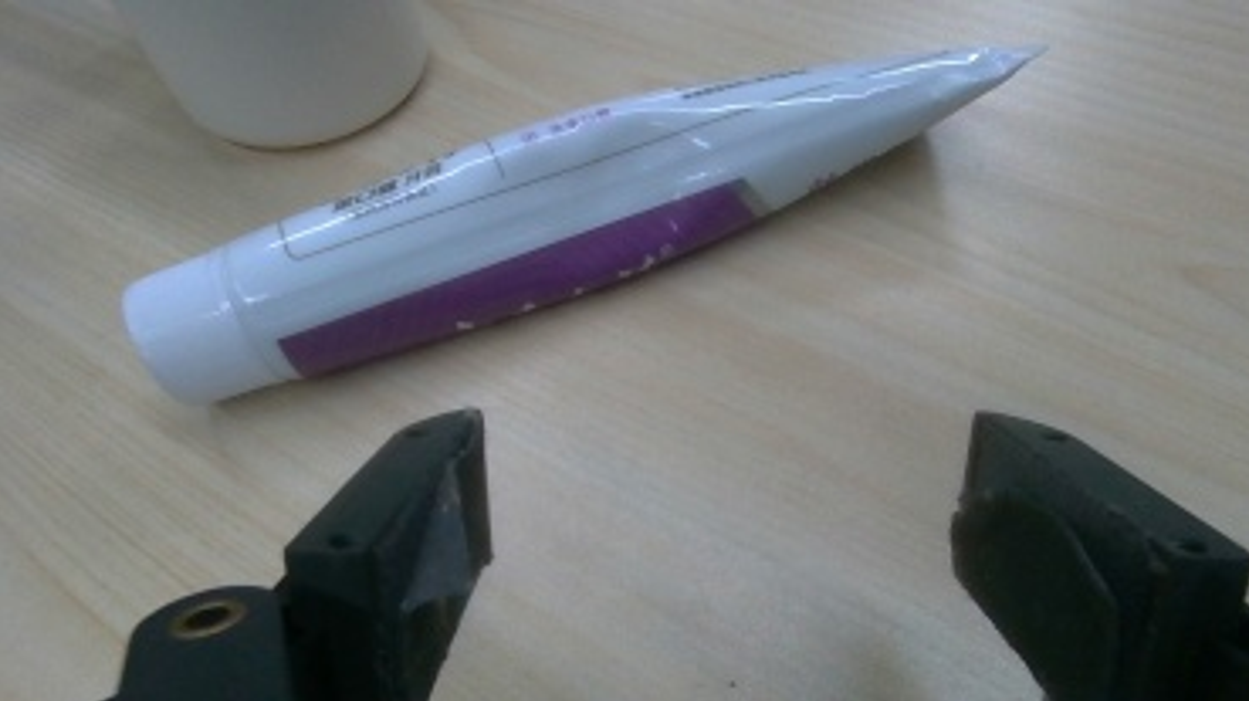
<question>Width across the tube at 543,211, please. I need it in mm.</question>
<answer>35 millimeters</answer>
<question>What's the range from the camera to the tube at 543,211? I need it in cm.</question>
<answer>15.2 centimeters</answer>
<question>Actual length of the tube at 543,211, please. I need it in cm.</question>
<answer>19.2 centimeters</answer>
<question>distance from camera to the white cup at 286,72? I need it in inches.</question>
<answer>7.1 inches</answer>
